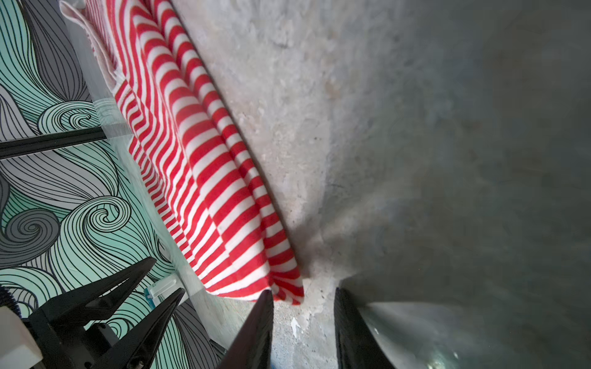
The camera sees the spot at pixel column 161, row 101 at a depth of 4.9 inches.
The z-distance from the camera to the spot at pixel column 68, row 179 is 24.7 inches.
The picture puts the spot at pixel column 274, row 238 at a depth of 4.1 inches.
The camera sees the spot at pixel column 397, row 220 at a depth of 2.5 inches.
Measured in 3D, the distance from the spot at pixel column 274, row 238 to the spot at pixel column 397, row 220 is 2.4 inches.
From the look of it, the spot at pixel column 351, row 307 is 3.1 inches from the camera.
